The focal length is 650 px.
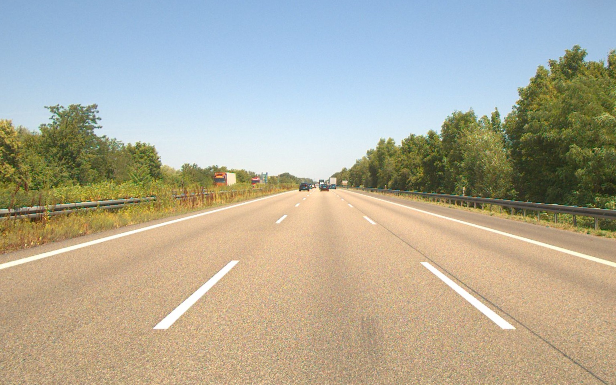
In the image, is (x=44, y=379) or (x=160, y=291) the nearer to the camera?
(x=44, y=379)

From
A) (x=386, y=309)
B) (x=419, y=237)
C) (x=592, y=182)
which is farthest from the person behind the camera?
(x=592, y=182)

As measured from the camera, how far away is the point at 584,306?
27.3 feet

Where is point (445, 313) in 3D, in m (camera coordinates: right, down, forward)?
(1.68, 1.41, 7.83)

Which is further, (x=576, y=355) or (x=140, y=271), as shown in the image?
(x=140, y=271)

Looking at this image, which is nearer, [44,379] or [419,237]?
[44,379]

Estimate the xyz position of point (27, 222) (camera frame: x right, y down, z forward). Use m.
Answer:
(-7.13, 0.72, 16.85)

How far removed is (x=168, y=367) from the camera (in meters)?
5.56

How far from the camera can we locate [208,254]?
14.1 m

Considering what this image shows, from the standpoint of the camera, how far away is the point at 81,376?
5344mm

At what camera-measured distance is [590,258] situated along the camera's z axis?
13874mm

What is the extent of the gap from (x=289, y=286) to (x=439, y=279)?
2557mm

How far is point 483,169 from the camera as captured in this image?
46.0 m

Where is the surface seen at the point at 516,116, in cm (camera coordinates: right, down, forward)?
(1699, -592, 5197)

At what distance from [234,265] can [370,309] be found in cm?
486

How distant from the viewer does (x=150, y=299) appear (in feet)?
28.6

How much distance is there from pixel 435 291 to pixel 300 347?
3.61m

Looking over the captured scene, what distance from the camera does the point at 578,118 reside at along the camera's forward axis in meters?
30.5

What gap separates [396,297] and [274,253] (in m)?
5.85

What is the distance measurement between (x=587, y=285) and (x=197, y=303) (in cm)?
593

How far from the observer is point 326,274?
11164mm

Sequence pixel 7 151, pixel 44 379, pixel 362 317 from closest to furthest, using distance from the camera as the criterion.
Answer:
pixel 44 379, pixel 362 317, pixel 7 151

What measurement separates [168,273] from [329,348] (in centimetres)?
580
